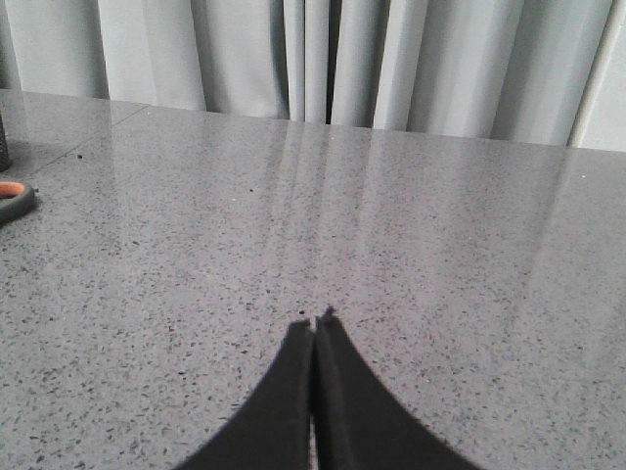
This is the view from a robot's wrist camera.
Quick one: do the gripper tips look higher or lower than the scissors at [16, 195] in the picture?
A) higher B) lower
B) lower
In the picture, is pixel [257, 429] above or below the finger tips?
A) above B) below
B) below
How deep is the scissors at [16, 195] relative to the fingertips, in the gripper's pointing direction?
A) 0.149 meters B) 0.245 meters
B) 0.245 meters
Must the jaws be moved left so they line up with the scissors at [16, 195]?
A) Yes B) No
A) Yes
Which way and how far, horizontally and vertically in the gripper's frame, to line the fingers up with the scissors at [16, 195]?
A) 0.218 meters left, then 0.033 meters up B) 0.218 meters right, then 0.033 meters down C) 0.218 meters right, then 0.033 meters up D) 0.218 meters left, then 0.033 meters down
D) 0.218 meters left, then 0.033 meters down
